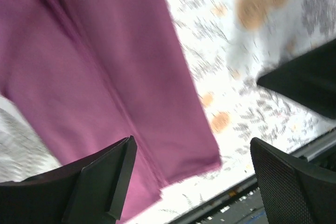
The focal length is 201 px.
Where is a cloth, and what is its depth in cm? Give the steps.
Location: (112, 83)
Endpoints: (29, 122), (187, 66)
Apparent span = sqrt((187 - 29)^2 + (122 - 66)^2) = 168 px
True span: about 16.6 cm
Distance = focal length * true span / apparent span = 201 * 16.6 / 168 = 19.9 cm
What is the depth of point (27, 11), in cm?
16.3
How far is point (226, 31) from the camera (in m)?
0.232
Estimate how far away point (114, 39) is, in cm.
19.2
